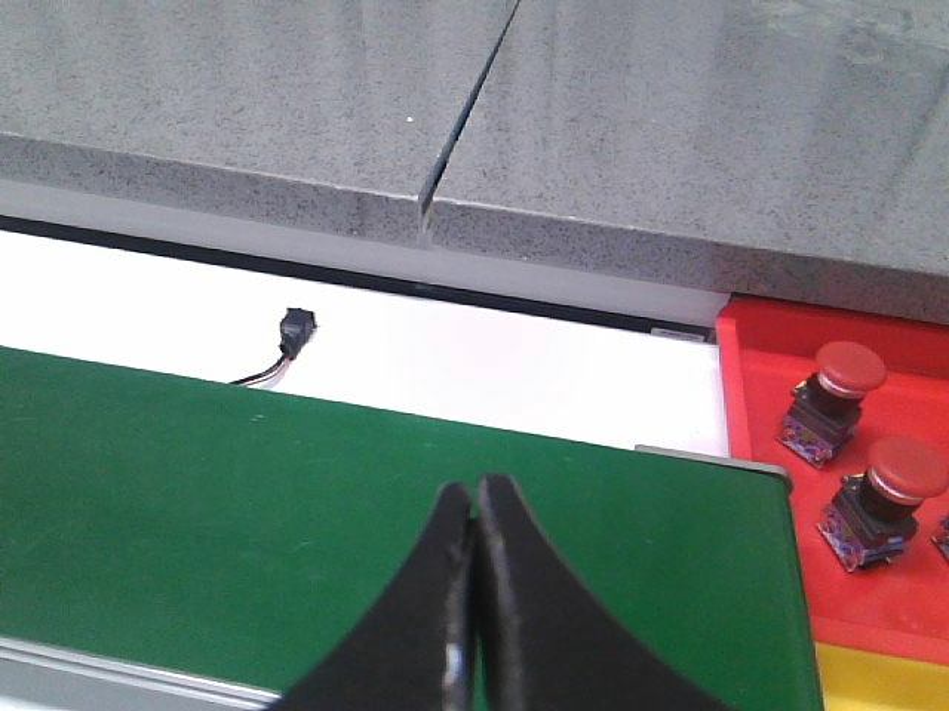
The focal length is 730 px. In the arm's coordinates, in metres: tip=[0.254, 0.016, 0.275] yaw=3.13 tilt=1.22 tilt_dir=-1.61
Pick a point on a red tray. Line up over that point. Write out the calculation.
Red tray: pixel (891, 608)
Spot straight below the gripper: below the picture
Offset right in the picture ≈ 0.229 m
Offset up in the picture ≈ 0.134 m
Picture right, in the arm's axes = (cos(yaw), sin(yaw)) = (cos(3.13), sin(3.13)) = (-1.000, 0.012)
Picture up, in the arm's axes = (-sin(yaw), cos(yaw)) = (-0.012, -1.000)
Move = offset right × picture right + offset up × picture up = 0.229 × (-1.000, 0.012) + 0.134 × (-0.012, -1.000) = (-0.231, -0.131) m
New position = tip + move = (0.254, 0.016) + (-0.231, -0.131) = (0.023, -0.115) m
Distance to move = √((-0.231)² + (-0.131)²) = 0.266 m
Already lined up (within 0.02 m)? 0.266 ≥ 0.02, so no
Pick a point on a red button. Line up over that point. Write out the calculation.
Red button: pixel (851, 366)
Spot straight below the gripper: below the picture
Offset right in the picture ≈ 0.219 m
Offset up in the picture ≈ 0.237 m
Picture right, in the arm's axes = (cos(yaw), sin(yaw)) = (cos(3.13), sin(3.13)) = (-1.000, 0.012)
Picture up, in the arm's axes = (-sin(yaw), cos(yaw)) = (-0.012, -1.000)
Move = offset right × picture right + offset up × picture up = 0.219 × (-1.000, 0.012) + 0.237 × (-0.012, -1.000) = (-0.222, -0.234) m
New position = tip + move = (0.254, 0.016) + (-0.222, -0.234) = (0.032, -0.218) m
Distance to move = √((-0.222)² + (-0.234)²) = 0.323 m
Already lined up (within 0.02 m)? 0.323 ≥ 0.02, so no
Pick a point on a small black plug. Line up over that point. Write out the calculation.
Small black plug: pixel (298, 325)
Spot straight below the gripper: below the picture
Offset right in the picture ≈ -0.115 m
Offset up in the picture ≈ 0.328 m
Picture right, in the arm's axes = (cos(yaw), sin(yaw)) = (cos(3.13), sin(3.13)) = (-1.000, 0.012)
Picture up, in the arm's axes = (-sin(yaw), cos(yaw)) = (-0.012, -1.000)
Move = offset right × picture right + offset up × picture up = -0.115 × (-1.000, 0.012) + 0.328 × (-0.012, -1.000) = (0.111, -0.329) m
New position = tip + move = (0.254, 0.016) + (0.111, -0.329) = (0.365, -0.313) m
Distance to move = √(0.111² + (-0.329)²) = 0.347 m
Already lined up (within 0.02 m)? 0.347 ≥ 0.02, so no
